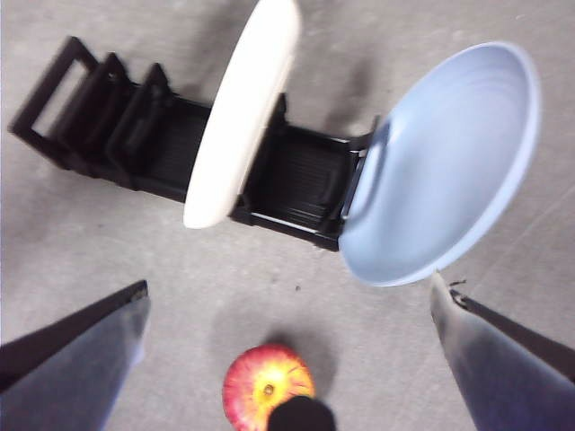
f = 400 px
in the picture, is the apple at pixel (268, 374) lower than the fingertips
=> yes
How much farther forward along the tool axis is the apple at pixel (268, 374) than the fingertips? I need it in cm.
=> about 12.4 cm
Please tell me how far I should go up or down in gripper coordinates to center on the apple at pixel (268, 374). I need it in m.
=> down: 0.150 m
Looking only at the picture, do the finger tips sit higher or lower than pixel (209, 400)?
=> higher
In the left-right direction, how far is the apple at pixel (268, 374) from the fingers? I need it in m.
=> left: 0.019 m
